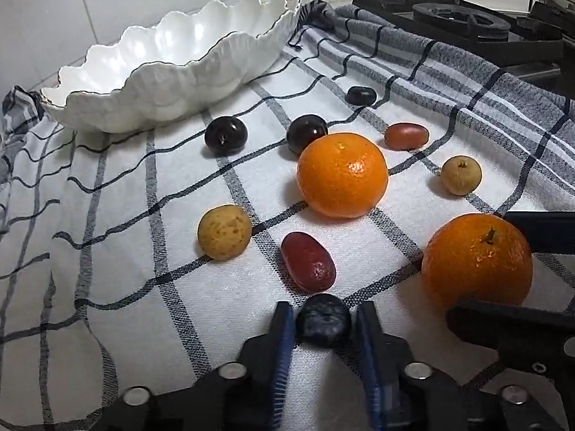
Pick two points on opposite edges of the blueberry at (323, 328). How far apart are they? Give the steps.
True size ≈ 2.1 cm
Opposite edges: (323, 293), (323, 348)
Apparent size = 348 - 293 = 55 px
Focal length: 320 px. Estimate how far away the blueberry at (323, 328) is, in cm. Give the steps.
Depth = focal length · true size / apparent size = 320 · 2.1 / 55 = 12.2 cm
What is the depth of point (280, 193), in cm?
17.9
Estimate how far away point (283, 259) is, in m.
0.15
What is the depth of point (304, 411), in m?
0.10
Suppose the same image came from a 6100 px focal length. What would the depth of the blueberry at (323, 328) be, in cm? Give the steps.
Depth = focal length · true size / apparent size = 6100 · 2.1 / 55 = 232.9 cm
